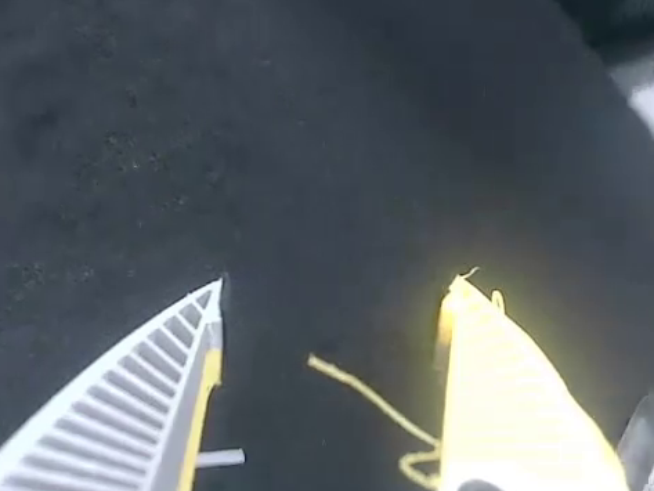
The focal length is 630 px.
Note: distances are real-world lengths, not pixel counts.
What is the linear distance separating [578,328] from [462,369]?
21.4 centimetres

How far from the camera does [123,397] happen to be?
0.096m

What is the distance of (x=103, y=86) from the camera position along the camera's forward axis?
0.678 feet

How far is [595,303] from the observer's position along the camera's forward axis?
0.310 metres

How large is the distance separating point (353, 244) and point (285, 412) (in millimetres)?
69

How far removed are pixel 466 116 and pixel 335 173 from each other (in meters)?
0.088

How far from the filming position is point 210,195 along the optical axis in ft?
0.710

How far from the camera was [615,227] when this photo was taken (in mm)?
338

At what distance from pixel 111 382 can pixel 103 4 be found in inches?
6.46

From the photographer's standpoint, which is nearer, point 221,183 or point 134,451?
point 134,451

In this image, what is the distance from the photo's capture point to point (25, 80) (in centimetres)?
19.4

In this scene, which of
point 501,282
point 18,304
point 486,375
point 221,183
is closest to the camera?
point 486,375

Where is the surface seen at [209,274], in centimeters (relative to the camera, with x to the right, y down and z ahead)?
(-3.9, 1.0, 20.9)

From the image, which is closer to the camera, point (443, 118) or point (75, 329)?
point (75, 329)

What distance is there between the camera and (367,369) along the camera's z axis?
23.0 cm

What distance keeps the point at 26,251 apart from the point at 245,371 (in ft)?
0.251

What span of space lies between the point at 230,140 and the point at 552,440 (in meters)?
0.166

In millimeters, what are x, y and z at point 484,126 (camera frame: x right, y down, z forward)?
(76, -58, 305)

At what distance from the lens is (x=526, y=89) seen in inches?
13.06

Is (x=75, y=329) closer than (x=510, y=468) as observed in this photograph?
No

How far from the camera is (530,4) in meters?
0.360

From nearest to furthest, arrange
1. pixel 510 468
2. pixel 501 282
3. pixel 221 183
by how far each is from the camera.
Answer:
pixel 510 468
pixel 221 183
pixel 501 282

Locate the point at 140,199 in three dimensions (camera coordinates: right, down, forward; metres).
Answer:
(-0.061, -0.015, 0.203)
